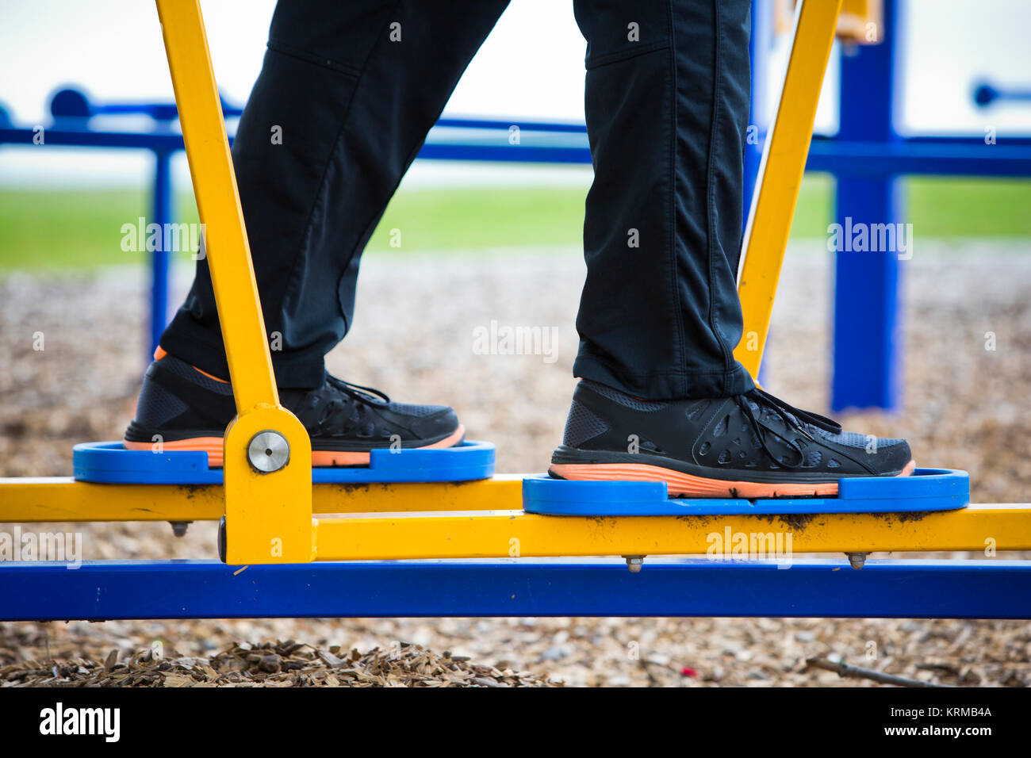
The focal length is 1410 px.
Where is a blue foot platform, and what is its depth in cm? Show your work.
Location: (662, 505)
Edge pixels: (523, 503), (968, 493)
Apparent size = sqrt((968 - 523)^2 + (503 - 493)^2) = 445 px
Real size ≈ 36.9 cm
Depth = focal length * real size / apparent size = 1410 * 36.9 / 445 = 116.9 cm
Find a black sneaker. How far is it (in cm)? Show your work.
Location: (718, 445)
Edge pixels: (564, 436), (914, 464)
Apparent size = sqrt((914 - 564)^2 + (464 - 436)^2) = 351 px
Real size ≈ 29.3 cm
Depth = focal length * real size / apparent size = 1410 * 29.3 / 351 = 117.7 cm
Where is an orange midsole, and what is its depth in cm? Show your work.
Location: (697, 483)
Edge pixels: (552, 470), (910, 473)
Apparent size = sqrt((910 - 552)^2 + (473 - 470)^2) = 358 px
Real size ≈ 29.8 cm
Depth = focal length * real size / apparent size = 1410 * 29.8 / 358 = 117.4 cm
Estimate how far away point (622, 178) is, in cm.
116.4
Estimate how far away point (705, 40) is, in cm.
113.6
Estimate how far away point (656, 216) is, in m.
1.150
